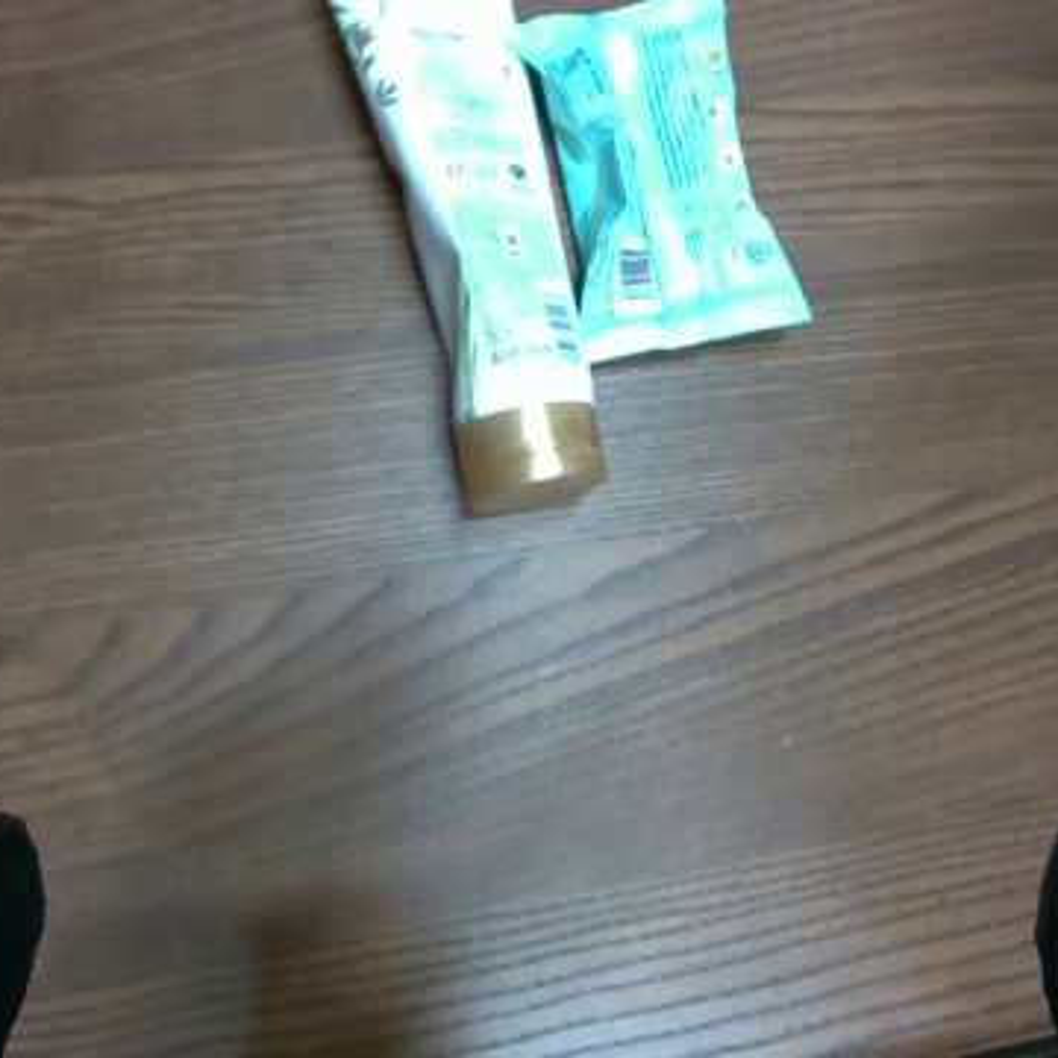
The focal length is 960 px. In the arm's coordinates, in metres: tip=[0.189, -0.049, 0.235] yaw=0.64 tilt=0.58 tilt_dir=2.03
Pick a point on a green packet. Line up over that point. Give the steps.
Green packet: at (692, 283)
Going straight down, the gripper lands at: (437, 706)
Error right in the image ~ 0.087 m
Error up in the image ~ 0.150 m
Image right, in the arm's axes = (cos(yaw), sin(yaw)) = (cos(0.64), sin(0.64)) = (0.802, 0.597)
Image up, in the arm's axes = (-sin(yaw), cos(yaw)) = (-0.597, 0.802)
Move = error right * image right + error up * image up = 0.087 * (0.802, 0.597) + 0.150 * (-0.597, 0.802) = (-0.020, 0.172) m
Goal = tip + move = (0.189, -0.049) + (-0.020, 0.172) = (0.169, 0.123) m
Distance to move = sqrt((-0.020)**2 + 0.172**2) = 0.173 m
Already lined up (within 0.02 m)? 0.173 >= 0.02, so no
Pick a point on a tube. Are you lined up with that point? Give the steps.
Tube: at (445, 86)
Going straight down, the gripper lands at: (437, 706)
Error right in the image ~ -0.003 m
Error up in the image ~ 0.213 m
Image right, in the arm's axes = (cos(yaw), sin(yaw)) = (cos(0.64), sin(0.64)) = (0.802, 0.597)
Image up, in the arm's axes = (-sin(yaw), cos(yaw)) = (-0.597, 0.802)
Move = error right * image right + error up * image up = -0.003 * (0.802, 0.597) + 0.213 * (-0.597, 0.802) = (-0.130, 0.169) m
Goal = tip + move = (0.189, -0.049) + (-0.130, 0.169) = (0.059, 0.120) m
Distance to move = sqrt((-0.130)**2 + 0.169**2) = 0.213 m
Lined up (within 0.02 m)? 0.213 >= 0.02, so no
